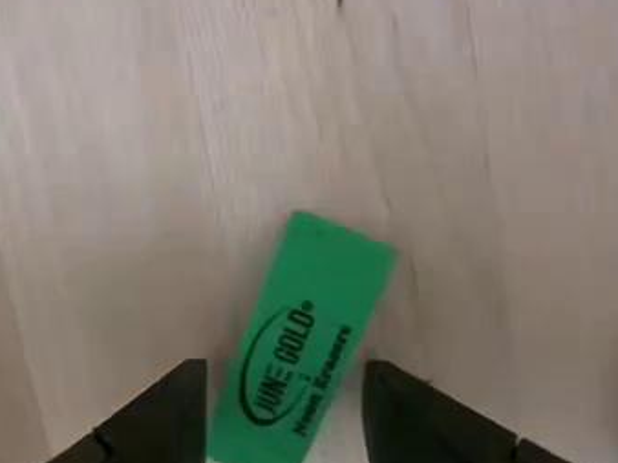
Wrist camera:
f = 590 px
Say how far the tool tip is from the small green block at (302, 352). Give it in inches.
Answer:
0.5 in
